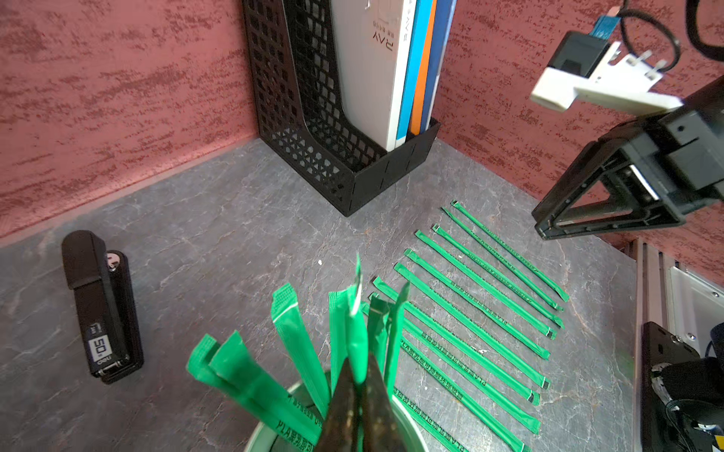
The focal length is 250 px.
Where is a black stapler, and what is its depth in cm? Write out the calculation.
Position in the image: (102, 305)
Endpoints: (86, 230), (124, 376)
Apparent span = √((124 - 86)² + (376 - 230)²) = 151 px
Physical span ≈ 15.1 cm
Distance = focal length × physical span / apparent span = 250 × 15.1 / 151 = 25.0 cm
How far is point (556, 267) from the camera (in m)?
0.455
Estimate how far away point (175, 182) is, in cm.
41.4
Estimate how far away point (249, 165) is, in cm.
46.7
